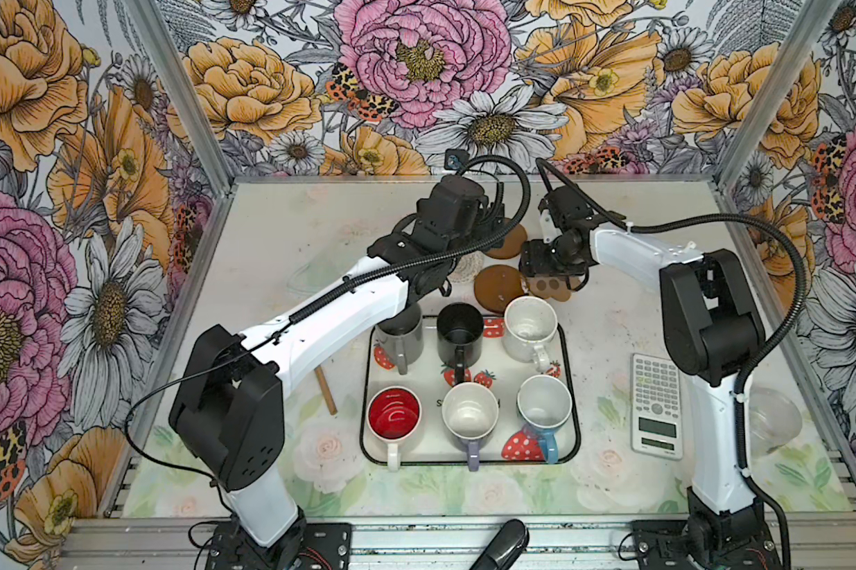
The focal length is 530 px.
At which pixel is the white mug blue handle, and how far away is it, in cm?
(543, 401), 87.2 cm
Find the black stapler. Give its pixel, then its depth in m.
(513, 539), 0.707 m
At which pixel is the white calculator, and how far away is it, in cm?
(657, 415), 87.3 cm
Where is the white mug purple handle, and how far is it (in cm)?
(469, 411), 87.8 cm
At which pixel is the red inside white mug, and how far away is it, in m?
(394, 413), 0.860 m
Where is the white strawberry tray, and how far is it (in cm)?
(498, 406), 80.2 cm
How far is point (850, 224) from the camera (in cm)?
90.0
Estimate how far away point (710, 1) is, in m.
0.965
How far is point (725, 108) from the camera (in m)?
1.146
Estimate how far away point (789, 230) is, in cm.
106.4
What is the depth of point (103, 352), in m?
0.851
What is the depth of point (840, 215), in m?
0.920
